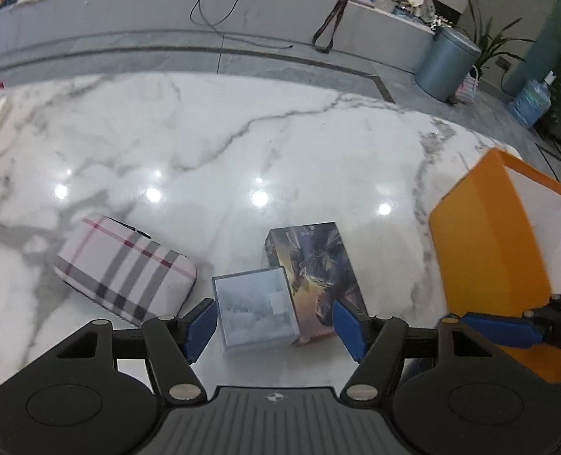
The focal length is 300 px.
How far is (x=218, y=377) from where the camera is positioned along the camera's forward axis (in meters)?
0.187

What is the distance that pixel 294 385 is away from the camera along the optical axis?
19.5cm

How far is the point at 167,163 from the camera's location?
0.270 m

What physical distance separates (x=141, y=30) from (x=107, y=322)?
1623 mm

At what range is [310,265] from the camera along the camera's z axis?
22.0 centimetres

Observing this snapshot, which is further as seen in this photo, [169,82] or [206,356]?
[169,82]

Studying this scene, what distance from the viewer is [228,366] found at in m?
0.192

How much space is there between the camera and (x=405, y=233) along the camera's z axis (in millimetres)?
291

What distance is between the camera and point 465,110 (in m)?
1.480

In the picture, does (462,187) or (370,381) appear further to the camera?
(462,187)

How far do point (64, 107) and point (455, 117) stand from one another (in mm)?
1706

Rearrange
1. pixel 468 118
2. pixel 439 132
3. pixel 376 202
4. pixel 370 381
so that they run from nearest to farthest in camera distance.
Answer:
pixel 370 381 < pixel 376 202 < pixel 439 132 < pixel 468 118

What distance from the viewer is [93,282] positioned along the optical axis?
0.178 meters

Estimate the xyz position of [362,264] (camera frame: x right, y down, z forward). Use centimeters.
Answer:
(7.3, 3.3, 26.0)

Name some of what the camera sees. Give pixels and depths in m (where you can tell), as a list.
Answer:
- glossy marble table (232, 133): 0.309 m
- black cable (225, 16)
- round grey metal bin (448, 64): 1.243 m
- long marble ledge (151, 7): 1.072 m

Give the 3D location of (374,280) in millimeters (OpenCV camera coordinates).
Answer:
(83, 46, 254)

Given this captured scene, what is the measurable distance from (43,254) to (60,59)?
142.8 cm

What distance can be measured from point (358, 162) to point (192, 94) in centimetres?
21.4
